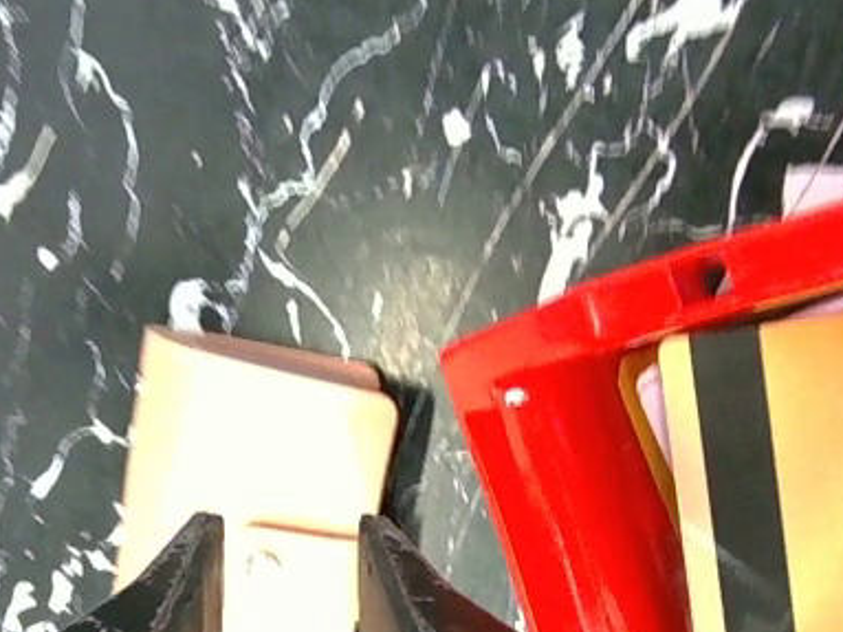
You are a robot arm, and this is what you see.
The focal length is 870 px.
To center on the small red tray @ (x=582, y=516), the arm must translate right.
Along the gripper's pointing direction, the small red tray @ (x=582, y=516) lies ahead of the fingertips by 1.5 cm.
